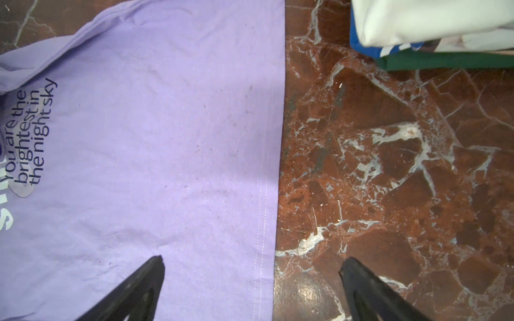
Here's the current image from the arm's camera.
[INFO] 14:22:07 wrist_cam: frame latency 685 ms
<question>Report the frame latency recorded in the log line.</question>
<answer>685 ms</answer>
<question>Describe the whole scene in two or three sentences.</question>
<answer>A pale lavender garment with dark printed lettering is spread over the left side of a polished reddish-brown surface with pale, marble-like veins. Some folded white, blue and green fabric sits in the top right corner. Two dark gripper fingers reach in from the bottom edge.</answer>
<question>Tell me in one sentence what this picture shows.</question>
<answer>It shows a lavender garment with printed text spread on a brown marble-patterned surface, with folded fabric at the top right and two dark gripper fingers at the bottom.</answer>
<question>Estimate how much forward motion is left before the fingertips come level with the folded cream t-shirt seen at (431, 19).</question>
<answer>8.8 centimeters</answer>
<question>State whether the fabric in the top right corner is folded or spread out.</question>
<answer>It is folded.</answer>
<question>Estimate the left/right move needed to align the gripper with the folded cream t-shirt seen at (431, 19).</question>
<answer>12.5 centimeters to the right</answer>
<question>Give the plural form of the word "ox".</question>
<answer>Oxen</answer>
